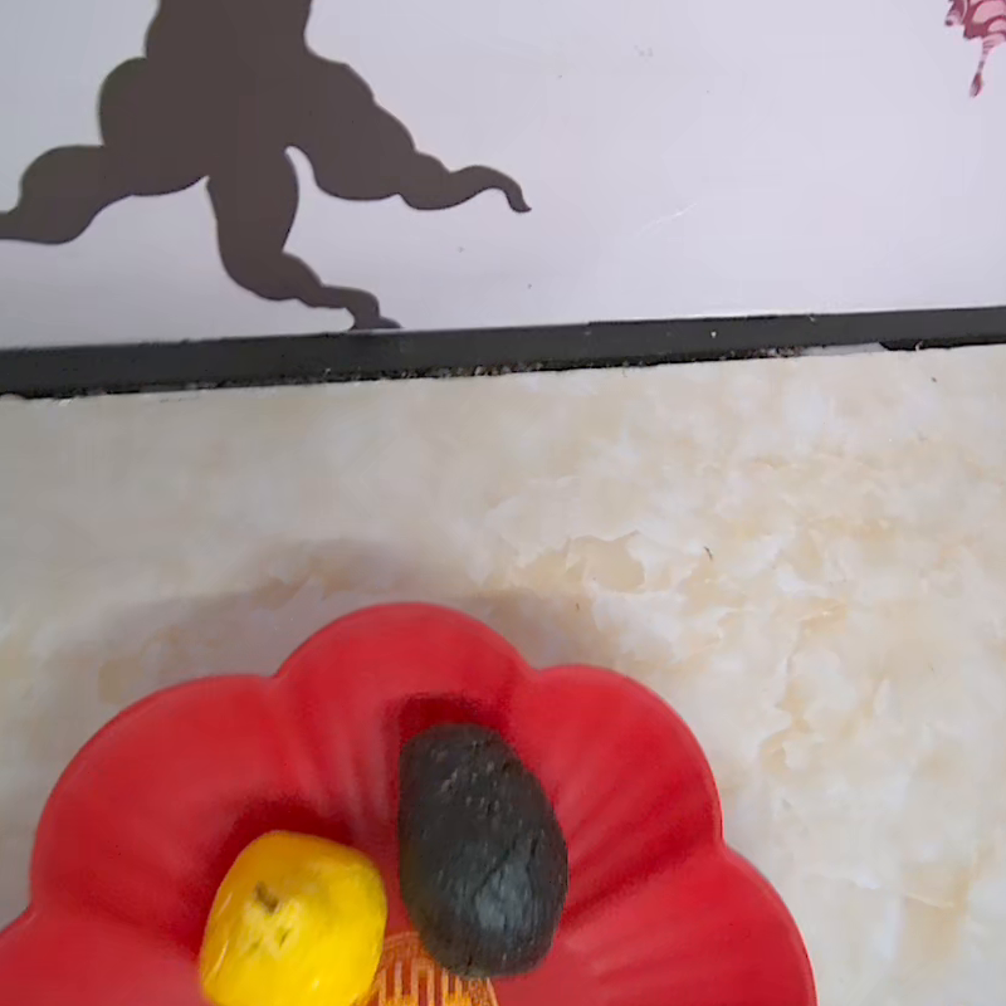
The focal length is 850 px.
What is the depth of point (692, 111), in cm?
37.6
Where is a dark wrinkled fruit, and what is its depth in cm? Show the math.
Position in the image: (484, 872)
Edge pixels: (400, 851), (566, 851)
Size in pixels = 566 - 400 = 166 px
Actual size ≈ 5.3 cm
Depth = focal length * actual size / size in pixels = 850 * 5.3 / 166 = 27.1 cm
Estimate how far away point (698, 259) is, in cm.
44.8
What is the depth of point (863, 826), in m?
0.365
